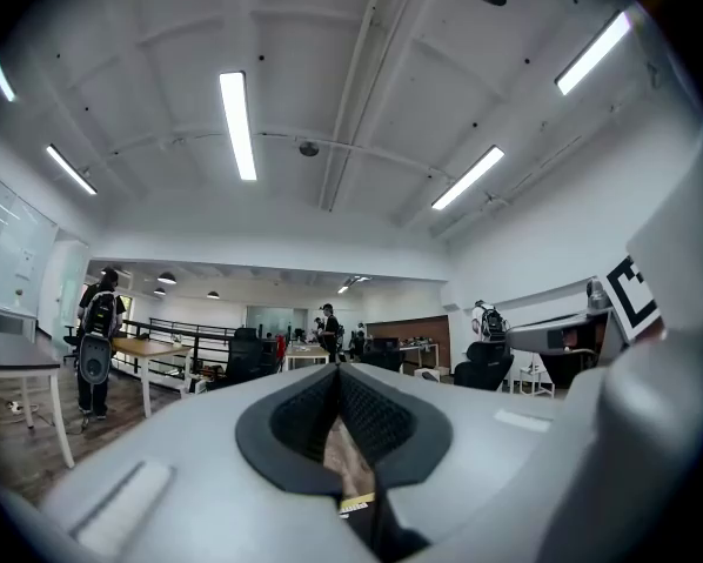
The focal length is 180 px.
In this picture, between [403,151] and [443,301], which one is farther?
[443,301]

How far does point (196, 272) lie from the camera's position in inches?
156.97

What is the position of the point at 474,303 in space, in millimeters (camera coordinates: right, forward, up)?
(2555, 3317, -468)

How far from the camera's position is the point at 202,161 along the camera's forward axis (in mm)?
2056

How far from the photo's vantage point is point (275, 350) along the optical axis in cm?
259.0

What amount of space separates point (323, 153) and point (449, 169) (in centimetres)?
204.1

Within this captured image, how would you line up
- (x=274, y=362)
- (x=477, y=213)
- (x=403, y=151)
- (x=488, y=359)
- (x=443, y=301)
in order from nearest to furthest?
(x=488, y=359) < (x=403, y=151) < (x=274, y=362) < (x=477, y=213) < (x=443, y=301)

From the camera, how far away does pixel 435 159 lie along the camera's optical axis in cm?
230.0

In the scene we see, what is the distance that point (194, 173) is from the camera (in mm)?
2233

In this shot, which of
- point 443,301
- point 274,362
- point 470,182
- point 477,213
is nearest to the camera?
point 470,182

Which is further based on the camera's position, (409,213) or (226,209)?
(409,213)

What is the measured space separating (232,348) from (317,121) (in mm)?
3330

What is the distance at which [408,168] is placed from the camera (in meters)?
2.518

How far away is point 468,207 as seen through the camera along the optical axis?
3.155 metres

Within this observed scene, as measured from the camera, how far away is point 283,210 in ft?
10.100

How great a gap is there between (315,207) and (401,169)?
1737 mm

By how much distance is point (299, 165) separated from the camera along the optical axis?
2.476m

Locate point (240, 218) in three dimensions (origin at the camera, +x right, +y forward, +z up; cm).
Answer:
(-201.9, 278.0, 116.8)

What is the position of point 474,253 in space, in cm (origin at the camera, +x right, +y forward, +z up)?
(263.3, 339.8, 59.0)

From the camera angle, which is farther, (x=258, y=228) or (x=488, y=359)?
(x=258, y=228)

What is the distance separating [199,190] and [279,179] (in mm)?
1795

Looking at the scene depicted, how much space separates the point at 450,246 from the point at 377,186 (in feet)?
7.794

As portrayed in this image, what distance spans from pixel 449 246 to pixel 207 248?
5.140m
